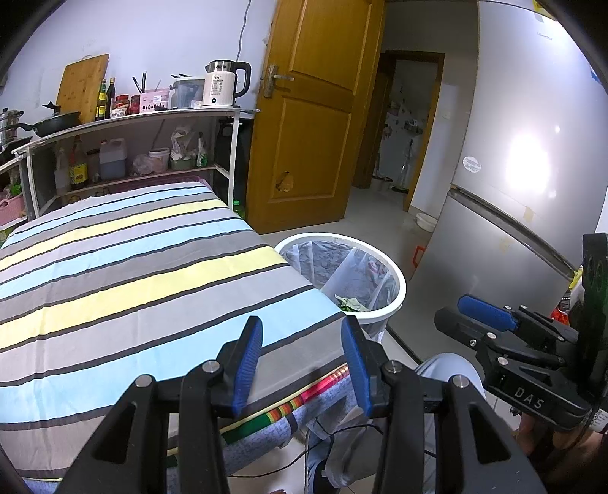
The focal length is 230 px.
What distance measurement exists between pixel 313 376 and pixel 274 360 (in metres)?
0.038

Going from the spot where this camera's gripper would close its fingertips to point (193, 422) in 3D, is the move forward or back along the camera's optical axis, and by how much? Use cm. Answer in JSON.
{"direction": "back", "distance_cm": 8.1}

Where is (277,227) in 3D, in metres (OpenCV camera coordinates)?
(-0.144, -0.211, 1.450)

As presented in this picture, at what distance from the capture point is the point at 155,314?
7.81 inches

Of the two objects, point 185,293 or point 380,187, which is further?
point 380,187

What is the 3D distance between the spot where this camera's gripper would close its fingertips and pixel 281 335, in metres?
0.089

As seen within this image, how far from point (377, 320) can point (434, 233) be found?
1.650 feet

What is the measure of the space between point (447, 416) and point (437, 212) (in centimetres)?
258.8

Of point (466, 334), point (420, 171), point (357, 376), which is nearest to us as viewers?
point (357, 376)

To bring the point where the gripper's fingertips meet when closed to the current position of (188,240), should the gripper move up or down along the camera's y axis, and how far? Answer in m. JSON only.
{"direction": "up", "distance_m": 0.065}

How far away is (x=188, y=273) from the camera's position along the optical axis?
25.8cm

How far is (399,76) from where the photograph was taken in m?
2.227

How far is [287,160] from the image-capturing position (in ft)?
4.042

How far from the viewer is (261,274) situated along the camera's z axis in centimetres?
28.1

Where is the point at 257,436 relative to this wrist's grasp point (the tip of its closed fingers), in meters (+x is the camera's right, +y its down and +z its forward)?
(-0.031, 0.093, 0.001)

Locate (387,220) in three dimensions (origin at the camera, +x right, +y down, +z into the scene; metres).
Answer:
(0.805, -0.372, 2.042)

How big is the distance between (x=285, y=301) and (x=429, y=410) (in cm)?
19.8

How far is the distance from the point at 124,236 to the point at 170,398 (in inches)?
13.62

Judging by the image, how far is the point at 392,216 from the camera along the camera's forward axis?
7.154 ft

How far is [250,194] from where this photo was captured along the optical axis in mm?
1220

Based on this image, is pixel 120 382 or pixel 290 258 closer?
pixel 120 382

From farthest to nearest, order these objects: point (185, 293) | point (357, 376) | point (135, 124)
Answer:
point (135, 124) > point (185, 293) > point (357, 376)

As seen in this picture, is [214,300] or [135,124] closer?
[214,300]

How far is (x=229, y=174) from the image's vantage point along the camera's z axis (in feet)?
3.348

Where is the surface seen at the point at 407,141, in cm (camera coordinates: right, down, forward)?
(171.3, -190.7, 309.3)

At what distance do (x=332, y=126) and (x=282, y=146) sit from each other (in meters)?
0.372

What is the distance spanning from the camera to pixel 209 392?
65 mm
